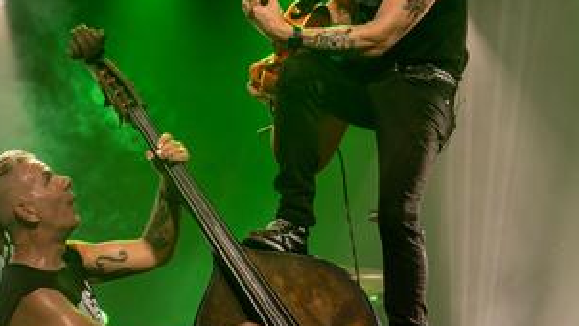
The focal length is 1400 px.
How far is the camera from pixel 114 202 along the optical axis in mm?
12205

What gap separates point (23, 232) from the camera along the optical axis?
214 inches

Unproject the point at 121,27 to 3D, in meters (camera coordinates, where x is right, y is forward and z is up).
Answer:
(-1.47, 12.18, 1.18)

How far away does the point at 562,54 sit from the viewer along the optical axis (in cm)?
1246

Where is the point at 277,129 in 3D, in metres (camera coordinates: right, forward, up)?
(-0.05, 5.04, 0.12)

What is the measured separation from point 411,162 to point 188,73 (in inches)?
295

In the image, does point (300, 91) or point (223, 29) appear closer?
point (300, 91)

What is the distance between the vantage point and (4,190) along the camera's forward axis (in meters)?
5.47

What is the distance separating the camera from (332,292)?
4753mm

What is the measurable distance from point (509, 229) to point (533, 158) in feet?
2.22

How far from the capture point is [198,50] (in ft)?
40.2

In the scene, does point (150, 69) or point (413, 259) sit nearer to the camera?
point (413, 259)

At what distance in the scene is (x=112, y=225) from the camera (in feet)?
39.8

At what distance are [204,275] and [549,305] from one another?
2990mm

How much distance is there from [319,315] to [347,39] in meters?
0.95

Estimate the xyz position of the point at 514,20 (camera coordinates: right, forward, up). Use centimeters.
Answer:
(198, 1234, 126)

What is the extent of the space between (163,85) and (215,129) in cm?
59

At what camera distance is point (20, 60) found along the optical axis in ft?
40.1

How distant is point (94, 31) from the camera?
4.97 meters

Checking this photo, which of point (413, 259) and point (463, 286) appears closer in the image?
point (413, 259)

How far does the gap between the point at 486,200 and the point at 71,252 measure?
7.16m
